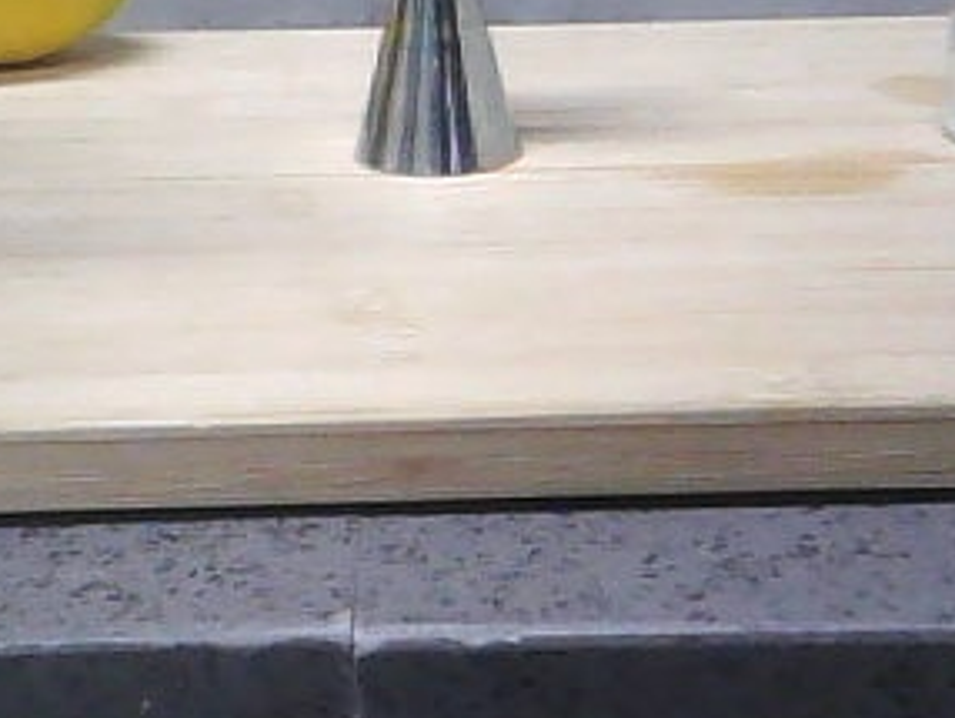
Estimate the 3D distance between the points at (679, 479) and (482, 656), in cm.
4.9
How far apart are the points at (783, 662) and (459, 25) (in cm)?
19.1
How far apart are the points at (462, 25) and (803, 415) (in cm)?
15.4
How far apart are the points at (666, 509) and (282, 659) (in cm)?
6.9
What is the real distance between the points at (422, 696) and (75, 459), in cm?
6.9
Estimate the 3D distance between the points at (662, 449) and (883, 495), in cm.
3.8
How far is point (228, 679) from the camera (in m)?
0.245
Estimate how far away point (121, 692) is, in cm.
24.6
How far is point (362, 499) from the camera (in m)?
0.272
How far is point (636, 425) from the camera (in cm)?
26.9
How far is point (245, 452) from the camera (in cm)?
26.7
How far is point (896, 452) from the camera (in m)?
0.270
